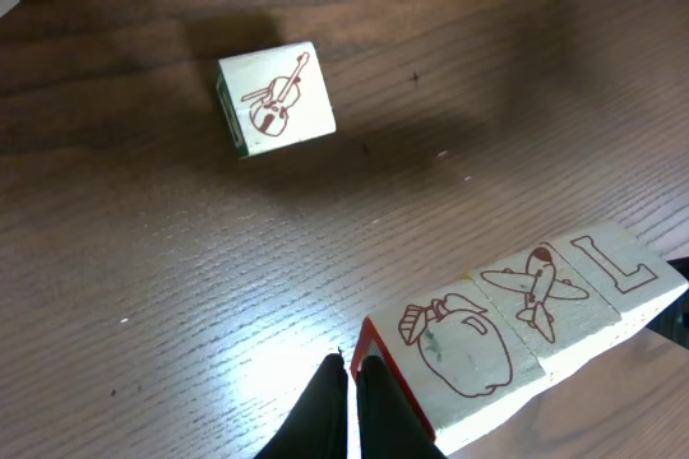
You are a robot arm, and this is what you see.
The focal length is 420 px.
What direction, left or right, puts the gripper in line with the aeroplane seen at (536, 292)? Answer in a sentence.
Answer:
In the photo, the aeroplane seen at (536, 292) is found to the right of the gripper.
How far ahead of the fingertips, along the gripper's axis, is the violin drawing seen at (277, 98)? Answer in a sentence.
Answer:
Projected onto the approach axis, the distance from the fingertips to the violin drawing seen at (277, 98) comes to 6.3 cm.
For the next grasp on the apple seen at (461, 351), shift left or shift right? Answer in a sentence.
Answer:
With respect to the fingers, the apple seen at (461, 351) is located on the right.
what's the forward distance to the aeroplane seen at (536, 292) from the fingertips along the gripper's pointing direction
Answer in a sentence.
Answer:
Counting only the direction the gripper points, the aeroplane seen at (536, 292) is ahead of the jaw tips by 1.4 cm.
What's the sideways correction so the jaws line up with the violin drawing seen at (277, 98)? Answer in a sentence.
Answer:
The lateral move that lines the hand up with the violin drawing seen at (277, 98) is 2.3 cm left.
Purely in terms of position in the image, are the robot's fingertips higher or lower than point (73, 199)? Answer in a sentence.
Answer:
The robot's fingertips are lower in the image.
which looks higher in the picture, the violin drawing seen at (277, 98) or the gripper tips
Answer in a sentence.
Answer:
The violin drawing seen at (277, 98) is higher in the picture.
